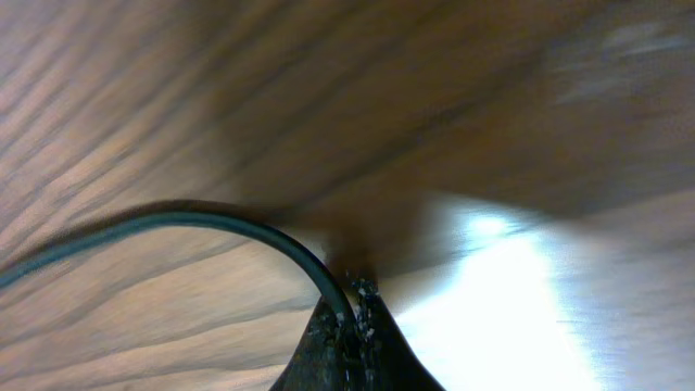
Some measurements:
Q1. Which object has the greater depth, the spot at pixel <468, 250> or the spot at pixel <620, 90>?
A1. the spot at pixel <468, 250>

Q2. How far is the spot at pixel <605, 162> from me, looking through this camera? Spell it out.
A2. seven centimetres

Q3. Length of the straight line joining the spot at pixel <285, 161> and the spot at pixel <468, 250>? Spell it out.
A3. five centimetres

